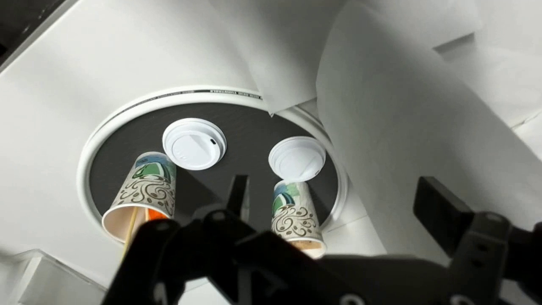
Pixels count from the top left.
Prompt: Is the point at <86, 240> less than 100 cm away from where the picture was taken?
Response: Yes.

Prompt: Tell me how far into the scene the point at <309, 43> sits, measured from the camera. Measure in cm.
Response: Close to 38.6 cm.

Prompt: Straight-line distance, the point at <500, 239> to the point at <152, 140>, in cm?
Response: The distance is about 43.7 cm.

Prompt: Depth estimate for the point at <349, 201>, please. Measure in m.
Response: Looks like 0.603 m.

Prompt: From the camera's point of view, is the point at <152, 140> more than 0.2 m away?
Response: Yes.

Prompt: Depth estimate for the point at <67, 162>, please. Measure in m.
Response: Its depth is about 0.489 m.

